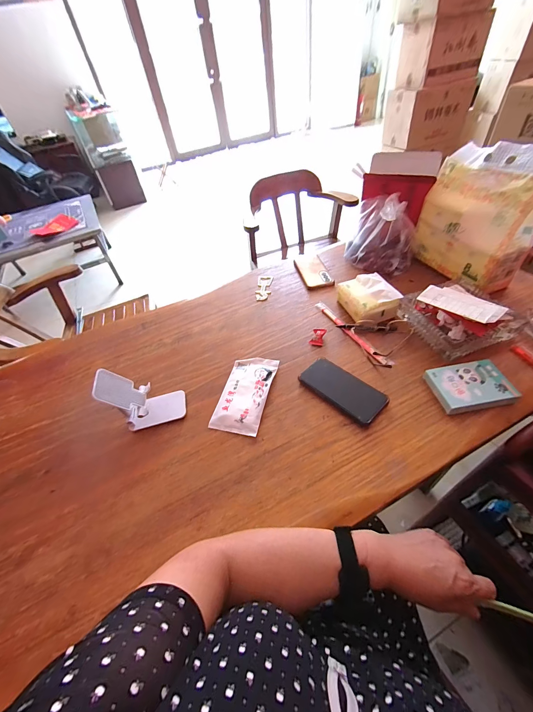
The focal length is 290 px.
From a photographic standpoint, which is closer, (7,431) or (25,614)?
(25,614)

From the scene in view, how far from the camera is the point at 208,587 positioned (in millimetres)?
288

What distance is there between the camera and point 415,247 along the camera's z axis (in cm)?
79.8

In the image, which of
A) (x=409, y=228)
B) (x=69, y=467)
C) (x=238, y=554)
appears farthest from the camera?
(x=409, y=228)

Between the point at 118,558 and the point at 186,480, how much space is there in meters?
0.13

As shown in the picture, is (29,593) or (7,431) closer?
(29,593)

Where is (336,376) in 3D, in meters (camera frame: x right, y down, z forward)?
(0.138, 0.041, 0.566)

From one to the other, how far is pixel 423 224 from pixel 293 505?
75.6cm

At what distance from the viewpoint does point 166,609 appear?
9.59 inches

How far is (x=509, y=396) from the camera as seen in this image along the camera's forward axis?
0.48m

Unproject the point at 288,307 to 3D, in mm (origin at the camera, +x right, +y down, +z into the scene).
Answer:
(57, -125, 744)

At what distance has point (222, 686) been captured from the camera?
19.8cm

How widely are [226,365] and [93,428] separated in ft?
0.93

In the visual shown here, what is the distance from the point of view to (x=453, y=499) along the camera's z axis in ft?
2.24

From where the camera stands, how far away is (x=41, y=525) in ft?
1.46

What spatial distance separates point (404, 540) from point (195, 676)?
0.964 ft

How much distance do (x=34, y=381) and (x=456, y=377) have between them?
893mm

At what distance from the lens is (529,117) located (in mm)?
1260

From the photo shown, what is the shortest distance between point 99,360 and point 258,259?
107.8cm

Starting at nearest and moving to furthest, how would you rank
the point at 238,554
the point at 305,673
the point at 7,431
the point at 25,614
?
the point at 305,673 → the point at 238,554 → the point at 25,614 → the point at 7,431

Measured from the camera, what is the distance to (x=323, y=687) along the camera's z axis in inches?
8.74

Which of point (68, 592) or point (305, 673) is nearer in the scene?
point (305, 673)

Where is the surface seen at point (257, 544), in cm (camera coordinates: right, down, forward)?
(-1.0, 22.6, 34.4)
